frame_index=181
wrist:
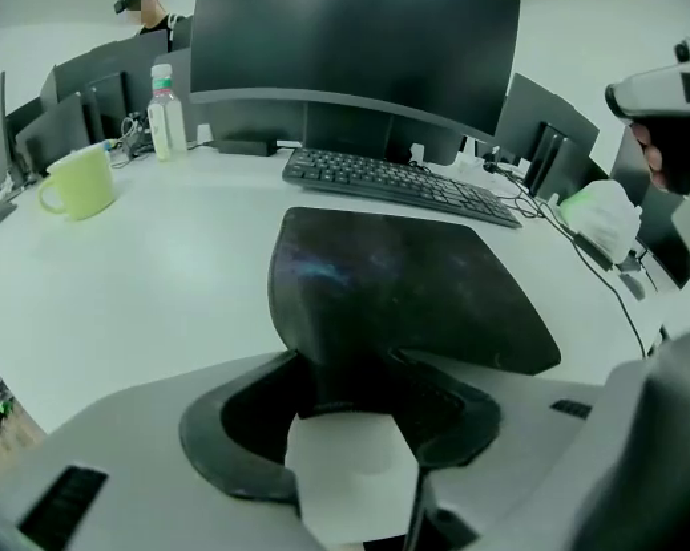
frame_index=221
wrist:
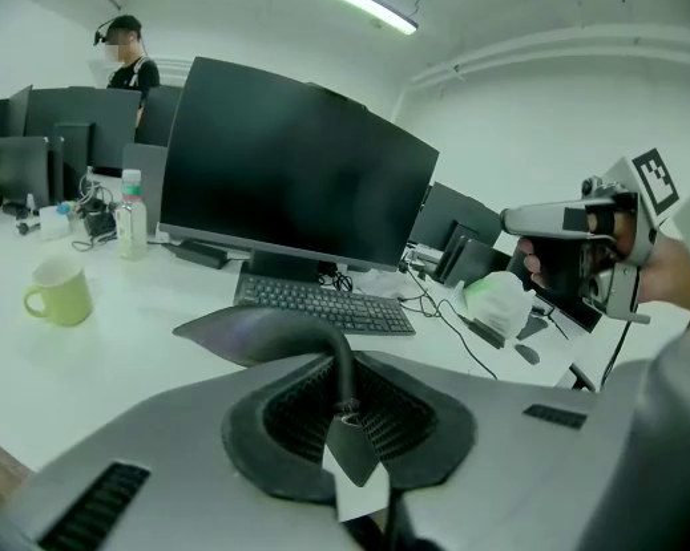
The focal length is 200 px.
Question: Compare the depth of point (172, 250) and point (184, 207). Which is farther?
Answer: Point (172, 250)

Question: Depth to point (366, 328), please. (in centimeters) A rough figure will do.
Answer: About 44 centimetres

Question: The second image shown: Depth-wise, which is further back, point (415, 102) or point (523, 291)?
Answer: Point (415, 102)

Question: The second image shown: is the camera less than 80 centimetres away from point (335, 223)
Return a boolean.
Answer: True

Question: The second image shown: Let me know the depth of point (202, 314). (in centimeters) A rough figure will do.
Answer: About 33 centimetres

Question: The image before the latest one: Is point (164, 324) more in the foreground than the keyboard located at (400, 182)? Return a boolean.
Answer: True

